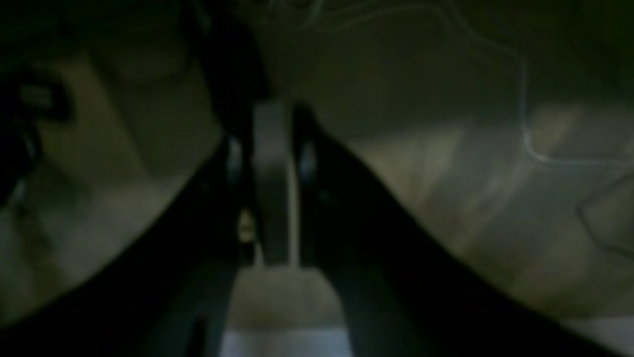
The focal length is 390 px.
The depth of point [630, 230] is 0.95 metres.
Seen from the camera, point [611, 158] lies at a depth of 0.86 metres.
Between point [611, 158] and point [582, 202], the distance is 0.12 metres.
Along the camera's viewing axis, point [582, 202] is 0.92 metres out.
